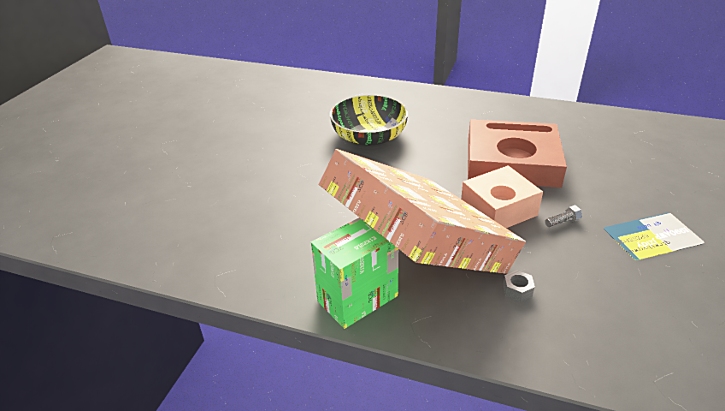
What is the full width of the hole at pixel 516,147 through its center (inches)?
2

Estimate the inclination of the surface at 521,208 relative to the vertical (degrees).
0

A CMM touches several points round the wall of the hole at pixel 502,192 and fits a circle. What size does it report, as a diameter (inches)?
1

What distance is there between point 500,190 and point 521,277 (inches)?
5

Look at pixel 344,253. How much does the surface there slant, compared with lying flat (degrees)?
0

